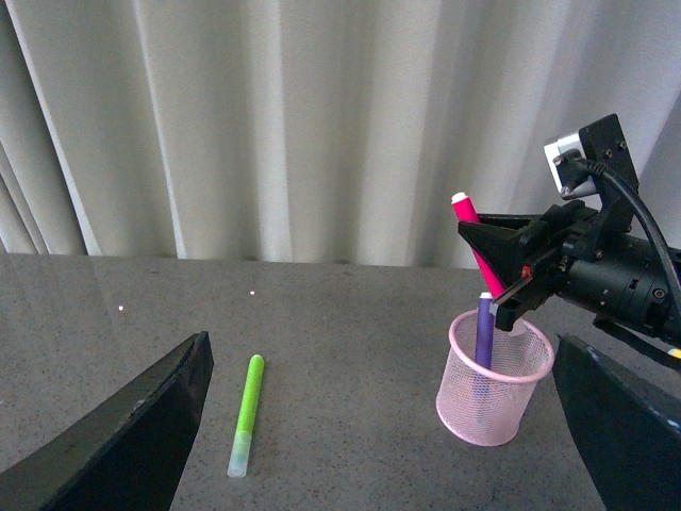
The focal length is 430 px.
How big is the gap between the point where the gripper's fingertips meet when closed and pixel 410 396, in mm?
363

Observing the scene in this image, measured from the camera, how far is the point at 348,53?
0.507 m

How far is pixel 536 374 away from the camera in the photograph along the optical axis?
13.29 inches

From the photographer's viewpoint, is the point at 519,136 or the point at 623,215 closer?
the point at 623,215

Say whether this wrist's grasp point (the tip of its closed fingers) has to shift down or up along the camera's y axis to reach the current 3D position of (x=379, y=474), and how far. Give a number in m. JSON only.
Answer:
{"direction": "down", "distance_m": 0.161}

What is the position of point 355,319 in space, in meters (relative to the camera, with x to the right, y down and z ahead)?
(0.020, 0.074, 0.543)

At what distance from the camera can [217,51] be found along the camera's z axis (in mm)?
509

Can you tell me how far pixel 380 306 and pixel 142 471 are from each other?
508mm

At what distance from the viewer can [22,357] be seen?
1.519 feet

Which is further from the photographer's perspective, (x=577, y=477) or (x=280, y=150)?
(x=280, y=150)

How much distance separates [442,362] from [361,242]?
0.244 metres

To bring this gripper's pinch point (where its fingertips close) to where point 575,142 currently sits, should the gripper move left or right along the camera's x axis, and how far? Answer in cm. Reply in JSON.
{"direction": "right", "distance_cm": 12.8}

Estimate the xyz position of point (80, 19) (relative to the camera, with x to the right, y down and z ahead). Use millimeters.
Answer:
(-297, -276, 480)

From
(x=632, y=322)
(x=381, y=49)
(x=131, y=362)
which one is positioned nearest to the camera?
(x=632, y=322)

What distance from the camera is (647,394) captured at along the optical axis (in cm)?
7.7

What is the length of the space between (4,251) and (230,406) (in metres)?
0.491

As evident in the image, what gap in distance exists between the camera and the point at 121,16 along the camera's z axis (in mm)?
486

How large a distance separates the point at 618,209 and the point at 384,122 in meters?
0.354

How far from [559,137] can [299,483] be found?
0.324 m

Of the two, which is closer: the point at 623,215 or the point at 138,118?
the point at 623,215

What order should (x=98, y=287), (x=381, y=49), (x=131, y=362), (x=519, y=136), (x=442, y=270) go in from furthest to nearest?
(x=442, y=270) → (x=98, y=287) → (x=519, y=136) → (x=381, y=49) → (x=131, y=362)

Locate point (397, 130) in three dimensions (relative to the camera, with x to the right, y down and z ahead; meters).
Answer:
(0.073, -0.169, 0.545)

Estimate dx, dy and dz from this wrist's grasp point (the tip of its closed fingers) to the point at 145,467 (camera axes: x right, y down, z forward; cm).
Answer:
(-4.3, 1.5, -2.8)

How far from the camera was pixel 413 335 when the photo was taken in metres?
0.521

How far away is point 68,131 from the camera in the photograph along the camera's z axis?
0.528 metres

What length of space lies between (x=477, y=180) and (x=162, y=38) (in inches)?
17.03

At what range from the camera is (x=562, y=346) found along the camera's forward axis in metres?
0.099
